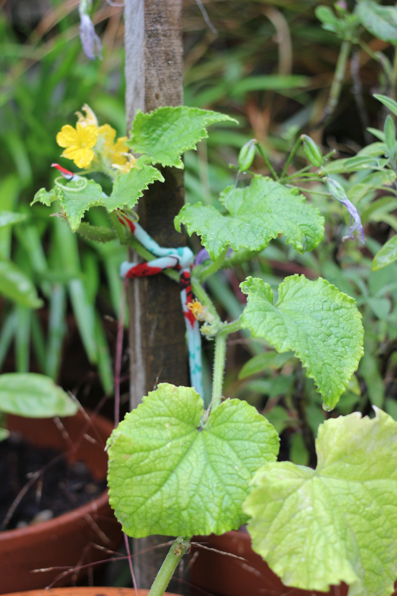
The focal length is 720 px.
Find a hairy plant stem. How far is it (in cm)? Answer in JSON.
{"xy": [221, 362], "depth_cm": 44.1}
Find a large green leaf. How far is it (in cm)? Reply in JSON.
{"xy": [185, 463], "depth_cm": 39.5}
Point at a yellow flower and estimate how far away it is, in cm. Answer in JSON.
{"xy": [114, 149], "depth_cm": 48.8}
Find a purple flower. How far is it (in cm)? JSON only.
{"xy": [349, 207], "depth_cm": 45.4}
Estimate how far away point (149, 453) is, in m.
0.39
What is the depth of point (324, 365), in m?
0.39
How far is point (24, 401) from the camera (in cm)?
65.3
